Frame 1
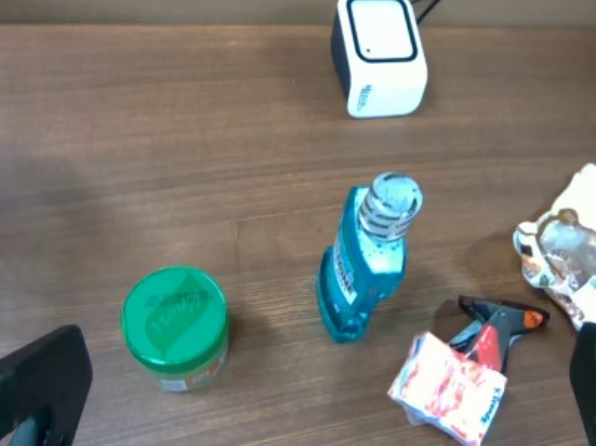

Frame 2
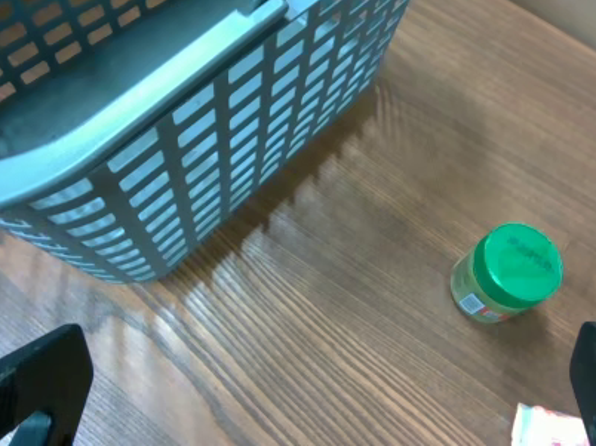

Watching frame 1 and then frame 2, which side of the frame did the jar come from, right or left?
left

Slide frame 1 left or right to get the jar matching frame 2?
right

